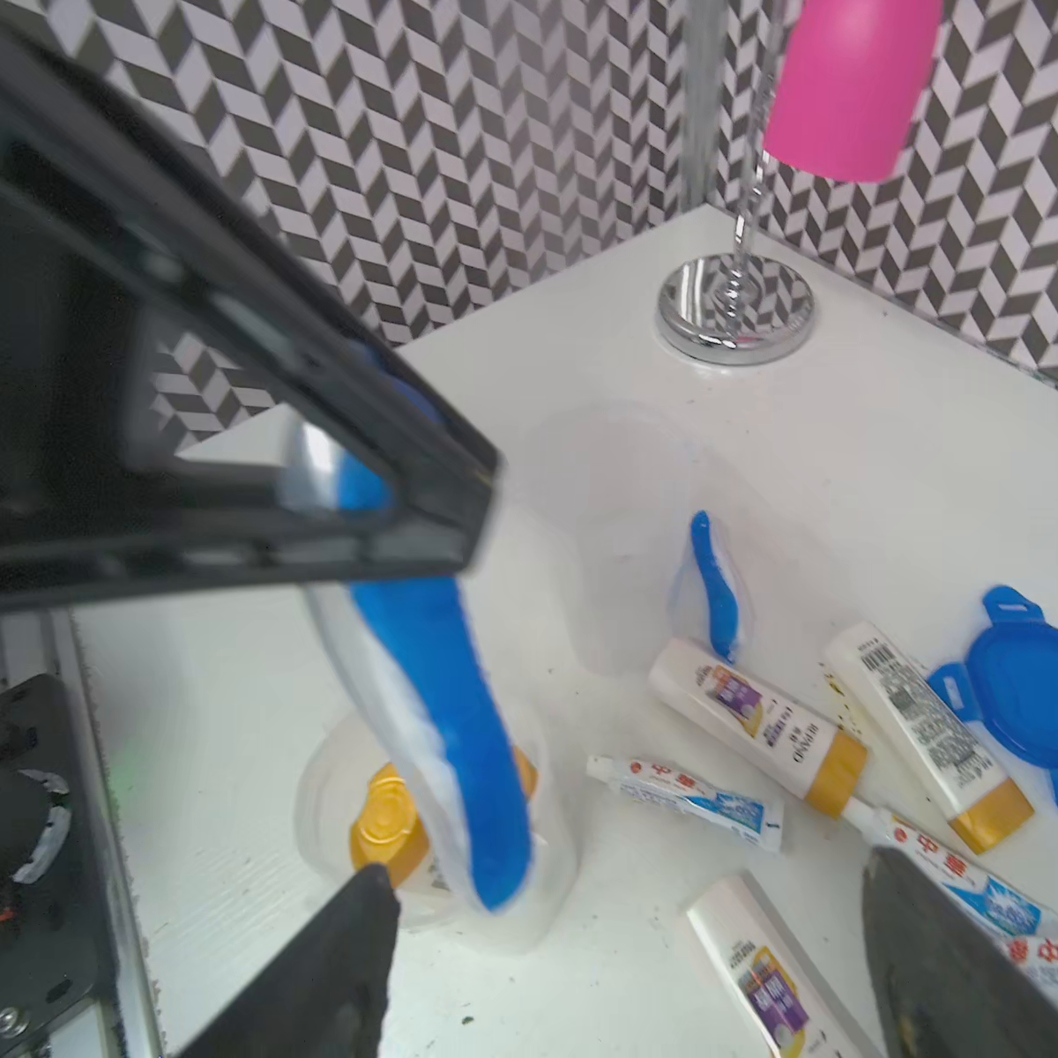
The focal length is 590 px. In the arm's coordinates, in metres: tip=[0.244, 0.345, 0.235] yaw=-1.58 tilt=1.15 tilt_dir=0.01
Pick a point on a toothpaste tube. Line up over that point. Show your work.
Toothpaste tube: at (644, 780)
Where the gripper would land: (618, 1008)
Offset right in the image ≈ 0.016 m
Offset up in the image ≈ 0.090 m
Image right, in the arm's axes = (cos(yaw), sin(yaw)) = (cos(-1.58), sin(-1.58)) = (-0.009, -1.000)
Image up, in the arm's axes = (-sin(yaw), cos(yaw)) = (1.000, -0.009)
Move = offset right × image right + offset up × image up = 0.016 × (-0.009, -1.000) + 0.090 × (1.000, -0.009) = (0.090, -0.017) m
Goal = tip + move = (0.244, 0.345) + (0.090, -0.017) = (0.334, 0.328) m
Length of the move = √(0.090² + (-0.017)²) = 0.092 m
Lined up already (within 0.02 m)? 0.092 ≥ 0.02, so no
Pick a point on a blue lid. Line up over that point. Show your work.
Blue lid: at (1055, 703)
Where the gripper would land: (618, 1008)
Offset right in the image ≈ 0.246 m
Offset up in the image ≈ 0.130 m
Image right, in the arm's axes = (cos(yaw), sin(yaw)) = (cos(-1.58), sin(-1.58)) = (-0.009, -1.000)
Image up, in the arm's axes = (-sin(yaw), cos(yaw)) = (1.000, -0.009)
Move = offset right × image right + offset up × image up = 0.246 × (-0.009, -1.000) + 0.130 × (1.000, -0.009) = (0.128, -0.247) m
Goal = tip + move = (0.244, 0.345) + (0.128, -0.247) = (0.372, 0.098) m
Length of the move = √(0.128² + (-0.247)²) = 0.278 m
Lined up already (within 0.02 m)? 0.278 ≥ 0.02, so no
